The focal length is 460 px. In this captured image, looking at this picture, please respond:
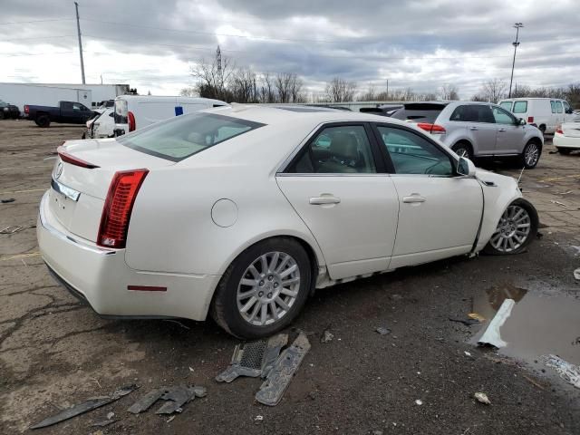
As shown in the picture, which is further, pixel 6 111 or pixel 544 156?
pixel 6 111

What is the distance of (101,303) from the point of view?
2.71m

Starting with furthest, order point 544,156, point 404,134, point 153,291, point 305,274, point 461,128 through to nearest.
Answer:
point 544,156 → point 461,128 → point 404,134 → point 305,274 → point 153,291

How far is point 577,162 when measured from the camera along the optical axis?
47.6 feet

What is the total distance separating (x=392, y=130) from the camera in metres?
3.95

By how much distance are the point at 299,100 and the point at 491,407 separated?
54.4m

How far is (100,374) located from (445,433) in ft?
6.60

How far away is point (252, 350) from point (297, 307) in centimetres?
47

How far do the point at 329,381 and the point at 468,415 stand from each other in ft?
2.59

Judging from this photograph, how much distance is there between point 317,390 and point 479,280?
2.45 meters

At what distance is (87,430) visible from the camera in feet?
7.61

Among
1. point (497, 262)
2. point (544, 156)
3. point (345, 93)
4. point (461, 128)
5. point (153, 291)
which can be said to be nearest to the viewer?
point (153, 291)

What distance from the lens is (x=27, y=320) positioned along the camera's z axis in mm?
3402

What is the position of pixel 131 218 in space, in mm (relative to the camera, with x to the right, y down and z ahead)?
(-908, 8, 2631)

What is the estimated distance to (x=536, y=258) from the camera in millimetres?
5066

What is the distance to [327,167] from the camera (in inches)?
136

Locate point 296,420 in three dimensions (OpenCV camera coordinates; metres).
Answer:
(0.04, 1.08, 2.45)

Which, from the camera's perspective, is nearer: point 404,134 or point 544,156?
point 404,134

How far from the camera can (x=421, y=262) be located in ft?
13.5

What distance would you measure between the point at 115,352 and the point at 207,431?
1037 millimetres

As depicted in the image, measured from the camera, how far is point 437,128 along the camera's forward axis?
9797 mm

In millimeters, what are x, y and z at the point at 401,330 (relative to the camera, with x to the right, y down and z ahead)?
(840, 847, 3439)

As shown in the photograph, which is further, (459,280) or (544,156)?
(544,156)
